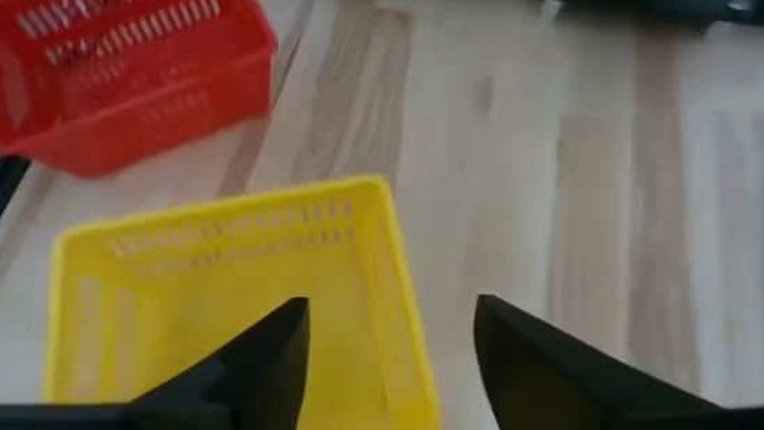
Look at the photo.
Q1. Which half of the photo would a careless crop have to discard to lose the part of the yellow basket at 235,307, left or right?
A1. left

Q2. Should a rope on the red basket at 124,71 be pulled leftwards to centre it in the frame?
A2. no

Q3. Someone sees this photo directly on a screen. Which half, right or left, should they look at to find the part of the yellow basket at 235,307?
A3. left

